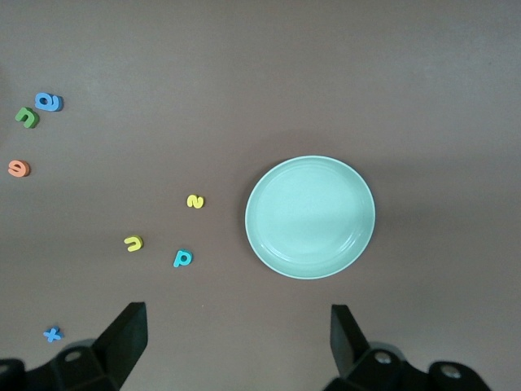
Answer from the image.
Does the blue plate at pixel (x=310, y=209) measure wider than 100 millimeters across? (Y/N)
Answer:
Y.
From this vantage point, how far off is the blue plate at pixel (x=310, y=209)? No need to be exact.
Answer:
Maybe 20 inches.
